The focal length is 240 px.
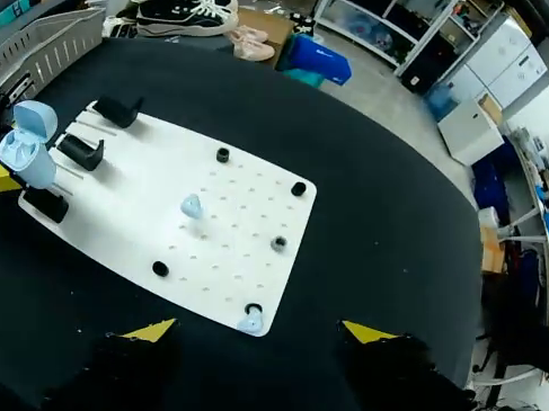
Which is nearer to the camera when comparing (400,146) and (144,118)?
(144,118)

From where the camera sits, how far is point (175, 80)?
0.894 feet

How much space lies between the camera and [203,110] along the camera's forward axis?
10.19 inches

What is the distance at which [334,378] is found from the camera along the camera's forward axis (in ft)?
0.575

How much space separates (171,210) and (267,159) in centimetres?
11.4

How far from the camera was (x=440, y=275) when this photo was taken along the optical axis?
266 millimetres

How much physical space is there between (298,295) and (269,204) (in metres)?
0.087

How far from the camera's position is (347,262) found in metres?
0.228

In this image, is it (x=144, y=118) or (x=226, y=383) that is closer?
(x=226, y=383)

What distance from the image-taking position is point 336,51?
2082 mm

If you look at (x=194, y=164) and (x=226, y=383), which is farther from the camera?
(x=194, y=164)

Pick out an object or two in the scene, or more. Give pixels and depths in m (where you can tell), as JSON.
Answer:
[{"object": "pale blue earbud", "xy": [251, 320], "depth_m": 0.146}, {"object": "held case", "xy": [27, 144]}]

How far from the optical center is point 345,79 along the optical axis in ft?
3.790

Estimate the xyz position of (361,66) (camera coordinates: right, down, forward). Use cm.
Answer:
(91.9, -148.4, 208.6)

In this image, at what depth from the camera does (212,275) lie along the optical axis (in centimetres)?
18.0

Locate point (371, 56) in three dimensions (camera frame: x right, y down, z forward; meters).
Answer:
(1.208, -1.879, 2.358)

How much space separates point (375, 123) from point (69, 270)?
44.7cm

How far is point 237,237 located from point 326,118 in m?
0.214
